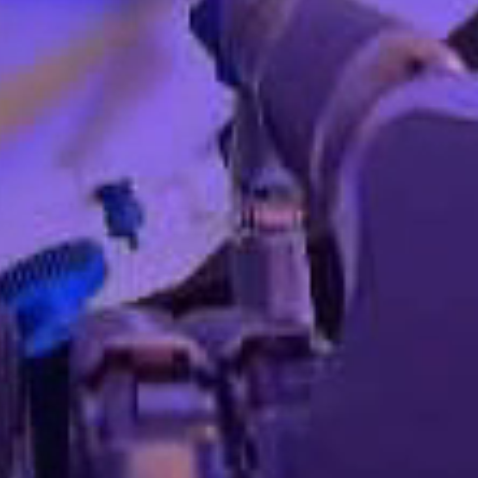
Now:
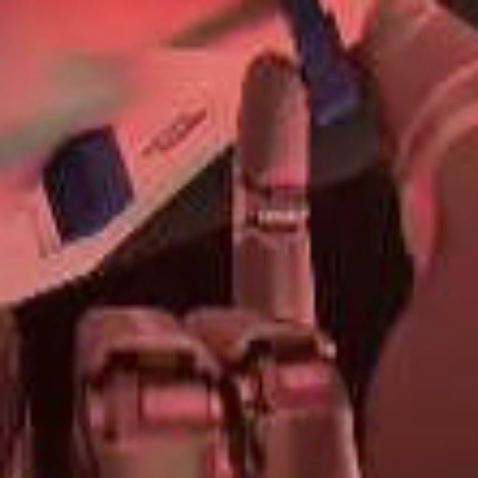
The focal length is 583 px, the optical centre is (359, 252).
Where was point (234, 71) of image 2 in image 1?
hidden
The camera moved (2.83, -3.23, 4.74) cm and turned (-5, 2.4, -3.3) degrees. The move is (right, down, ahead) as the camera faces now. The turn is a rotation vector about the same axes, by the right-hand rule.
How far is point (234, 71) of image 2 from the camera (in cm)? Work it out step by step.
In image 1: hidden, so can't triangulate
Estimated depth ≈ 15.8 cm
